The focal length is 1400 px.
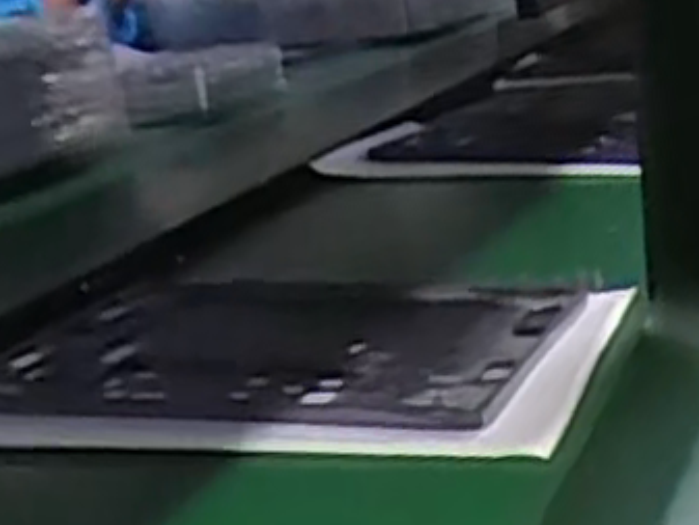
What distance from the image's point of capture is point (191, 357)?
2.138 ft

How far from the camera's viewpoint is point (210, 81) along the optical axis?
135.7 centimetres

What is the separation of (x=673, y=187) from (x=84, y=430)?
290mm

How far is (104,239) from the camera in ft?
3.689

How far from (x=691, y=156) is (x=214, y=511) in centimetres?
30.8

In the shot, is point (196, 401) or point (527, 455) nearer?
point (527, 455)

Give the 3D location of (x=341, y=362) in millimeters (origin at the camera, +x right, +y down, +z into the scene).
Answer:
(-3, 43, 615)

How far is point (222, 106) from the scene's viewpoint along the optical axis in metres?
1.360

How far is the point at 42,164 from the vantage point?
111.7cm

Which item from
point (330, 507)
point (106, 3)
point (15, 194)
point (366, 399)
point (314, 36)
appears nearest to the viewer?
point (330, 507)

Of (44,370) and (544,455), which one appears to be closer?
(544,455)

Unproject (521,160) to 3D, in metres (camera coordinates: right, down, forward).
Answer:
(0.123, -0.073, 1.002)

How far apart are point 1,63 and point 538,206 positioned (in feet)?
1.480

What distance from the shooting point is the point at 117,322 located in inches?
27.67

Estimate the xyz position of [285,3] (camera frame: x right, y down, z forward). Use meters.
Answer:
(-0.083, -0.342, 1.880)

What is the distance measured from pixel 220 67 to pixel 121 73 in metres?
0.142

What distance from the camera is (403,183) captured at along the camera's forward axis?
3.252ft

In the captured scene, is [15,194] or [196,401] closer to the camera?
[196,401]

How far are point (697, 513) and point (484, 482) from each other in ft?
0.293

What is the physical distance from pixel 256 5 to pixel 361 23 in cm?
15.2

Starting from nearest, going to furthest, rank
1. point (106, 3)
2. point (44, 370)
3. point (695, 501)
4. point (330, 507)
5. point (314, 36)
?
1. point (695, 501)
2. point (330, 507)
3. point (44, 370)
4. point (314, 36)
5. point (106, 3)

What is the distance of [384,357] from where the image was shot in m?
0.613

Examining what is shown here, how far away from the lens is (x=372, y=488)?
49.9 cm
